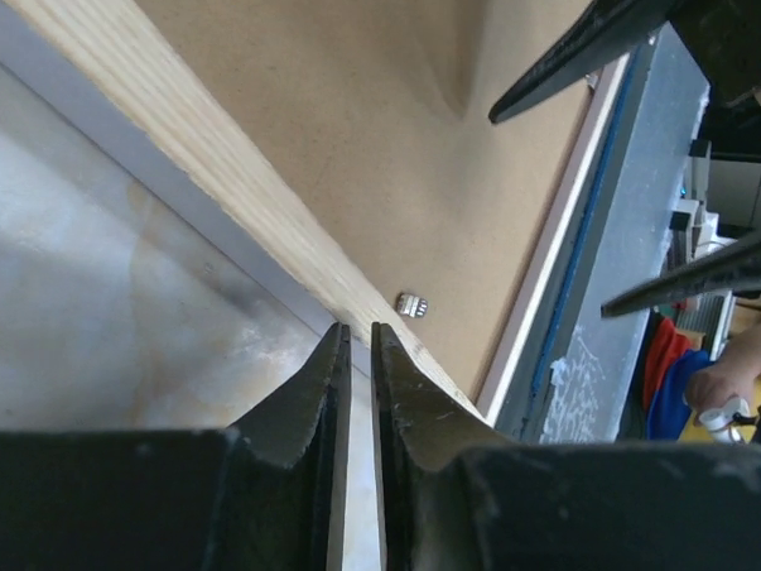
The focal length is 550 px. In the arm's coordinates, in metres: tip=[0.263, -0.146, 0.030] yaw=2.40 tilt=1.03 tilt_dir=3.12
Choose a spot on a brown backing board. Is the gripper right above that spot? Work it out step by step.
Brown backing board: at (357, 60)
Going straight down, the gripper lands at: (346, 334)
Gap right in the image ~ 0.015 m
Gap up in the image ~ 0.073 m
Image right, in the arm's axes = (cos(yaw), sin(yaw)) = (cos(2.40), sin(2.40)) = (-0.737, 0.675)
Image up, in the arm's axes = (-sin(yaw), cos(yaw)) = (-0.675, -0.737)
Move = gap right * image right + gap up * image up = 0.015 * (-0.737, 0.675) + 0.073 * (-0.675, -0.737) = (-0.060, -0.044) m
New position = tip + move = (0.263, -0.146) + (-0.060, -0.044) = (0.203, -0.190) m
Distance to move = sqrt((-0.060)**2 + (-0.044)**2) = 0.074 m
Lined up (within 0.02 m)? 0.074 >= 0.02, so no
